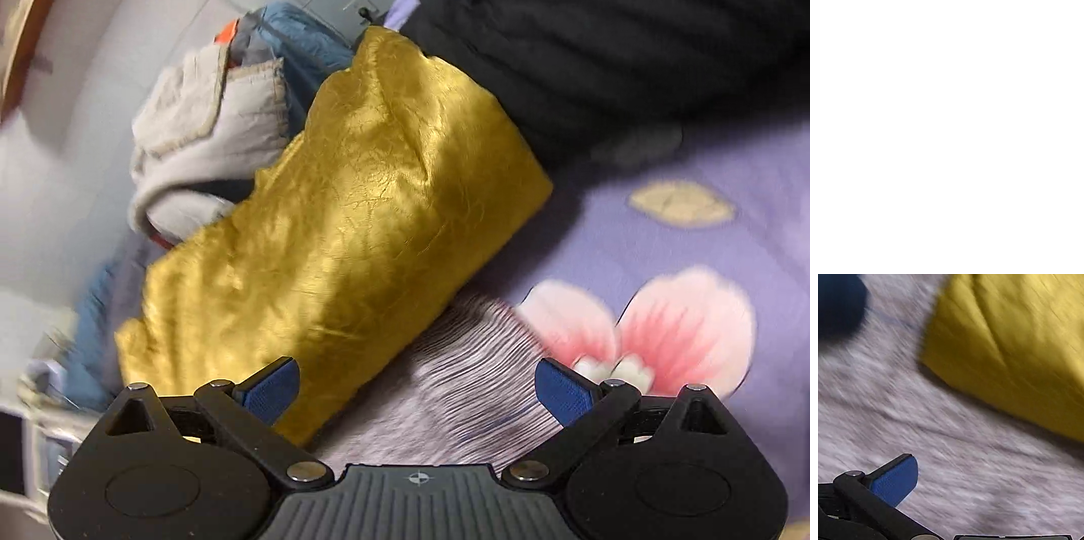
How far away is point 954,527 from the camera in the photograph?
0.666ft

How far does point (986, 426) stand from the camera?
23.3 cm

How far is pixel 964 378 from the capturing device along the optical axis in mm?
216

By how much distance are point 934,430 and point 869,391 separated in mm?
55

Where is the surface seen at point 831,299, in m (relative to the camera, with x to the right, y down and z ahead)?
(-0.074, -0.061, 0.161)

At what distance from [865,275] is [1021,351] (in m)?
0.142

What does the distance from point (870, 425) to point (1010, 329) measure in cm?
11.5

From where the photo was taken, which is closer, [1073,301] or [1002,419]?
[1073,301]

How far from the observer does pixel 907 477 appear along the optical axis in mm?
131

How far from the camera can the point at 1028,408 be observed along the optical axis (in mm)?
220

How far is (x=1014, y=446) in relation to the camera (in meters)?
0.237

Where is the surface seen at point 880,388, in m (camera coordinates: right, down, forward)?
(-0.051, -0.013, 0.211)

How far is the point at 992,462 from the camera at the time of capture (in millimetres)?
227

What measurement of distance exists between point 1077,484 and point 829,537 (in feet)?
0.763

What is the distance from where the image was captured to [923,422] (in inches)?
8.55

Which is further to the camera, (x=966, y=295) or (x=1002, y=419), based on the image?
(x=1002, y=419)

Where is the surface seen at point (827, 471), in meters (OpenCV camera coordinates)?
(-0.083, 0.043, 0.185)

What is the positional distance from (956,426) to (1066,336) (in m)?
0.103

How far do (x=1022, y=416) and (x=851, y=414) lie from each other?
0.425 feet

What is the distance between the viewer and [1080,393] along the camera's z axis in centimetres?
19.6

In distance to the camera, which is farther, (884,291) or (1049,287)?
(884,291)
